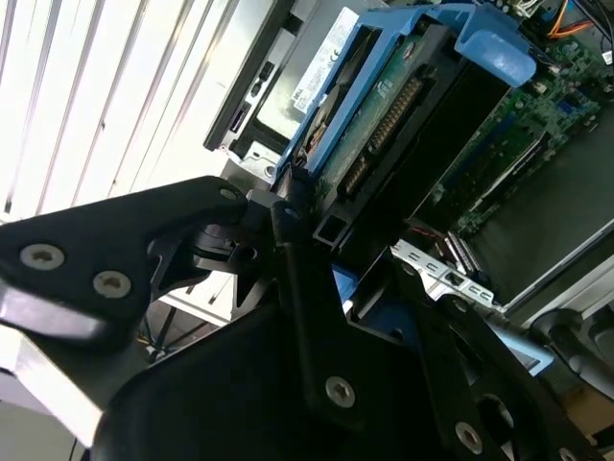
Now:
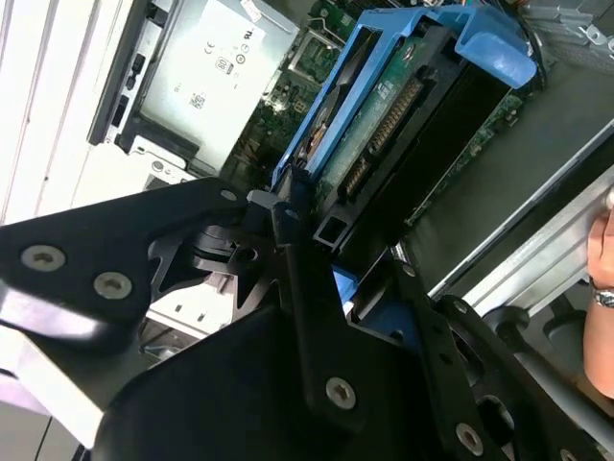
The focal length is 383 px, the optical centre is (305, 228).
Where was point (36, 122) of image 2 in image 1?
[111, 126]
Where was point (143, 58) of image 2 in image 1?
[272, 65]
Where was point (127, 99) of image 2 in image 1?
[249, 106]
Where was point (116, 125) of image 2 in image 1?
[234, 131]
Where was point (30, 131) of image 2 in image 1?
[104, 135]
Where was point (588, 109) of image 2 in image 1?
out of view
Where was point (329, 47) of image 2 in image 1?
hidden
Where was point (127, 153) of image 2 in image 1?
[241, 158]
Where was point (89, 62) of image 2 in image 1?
[170, 68]
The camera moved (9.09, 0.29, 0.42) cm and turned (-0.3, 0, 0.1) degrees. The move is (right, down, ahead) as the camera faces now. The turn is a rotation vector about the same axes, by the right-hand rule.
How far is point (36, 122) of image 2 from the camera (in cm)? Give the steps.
Same point in image 1: (111, 126)
Lens distortion: small
Without the rotation = (111, 126) rotated by (0.3, 0, -0.1) degrees = (111, 124)
Disparity in x = 111 − 36 = 75 px
Pixels from centre = 111 − 305 = -194 px
Depth = (focal length × move right − pixels from centre × move ahead) ÷ disparity = (383 × 9.09 − (-194) × 0.42) ÷ 75 = (3481.47 − (-81.48)) ÷ 75 = 3562.95 ÷ 75 = 47.5 cm
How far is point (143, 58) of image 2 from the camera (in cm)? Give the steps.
Same point in image 1: (272, 65)
Lens distortion: small
Without the rotation = (272, 65) rotated by (0.3, 0, -0.1) degrees = (272, 63)
Disparity in x = 272 − 143 = 129 px
Pixels from centre = 272 − 305 = -33 px
Depth = (focal length × move right − pixels from centre × move ahead) ÷ disparity = (383 × 9.09 − (-33) × 0.42) ÷ 129 = (3481.47 − (-13.86)) ÷ 129 = 3495.33 ÷ 129 = 27.1 cm
